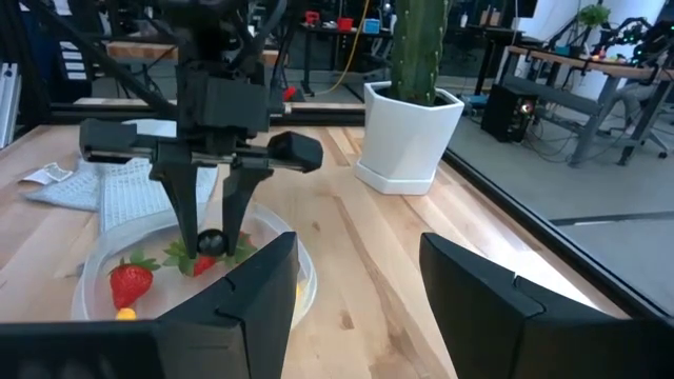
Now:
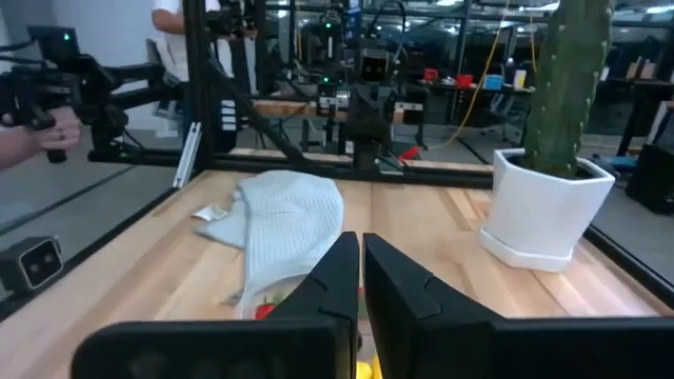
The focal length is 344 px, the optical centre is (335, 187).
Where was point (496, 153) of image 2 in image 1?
[366, 86]
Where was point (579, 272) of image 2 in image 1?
[440, 192]
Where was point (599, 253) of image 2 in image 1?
[456, 174]
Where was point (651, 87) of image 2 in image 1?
[497, 33]
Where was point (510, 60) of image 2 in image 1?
[387, 5]
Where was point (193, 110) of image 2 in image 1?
[3, 48]
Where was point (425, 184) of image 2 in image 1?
[306, 125]
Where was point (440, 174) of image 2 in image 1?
[320, 113]
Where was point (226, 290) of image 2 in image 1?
[74, 259]
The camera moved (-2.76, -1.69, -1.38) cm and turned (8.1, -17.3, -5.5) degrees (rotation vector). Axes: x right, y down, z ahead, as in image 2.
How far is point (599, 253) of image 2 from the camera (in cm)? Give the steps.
In image 1: (456, 174)
Lens distortion: small
Without the rotation = (456, 174) rotated by (-8.1, 17.3, 5.5) degrees = (591, 245)
Parallax in x = 591 - 599 = -8 px, too small to triangulate
Depth by eye: about 48.5 cm
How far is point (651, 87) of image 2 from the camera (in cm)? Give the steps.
In image 1: (497, 33)
Lens distortion: small
Without the rotation = (497, 33) rotated by (-8.1, 17.3, 5.5) degrees = (651, 85)
Parallax in y = 85 - 87 = -2 px, too small to triangulate
Depth by eye: about 300.0 cm
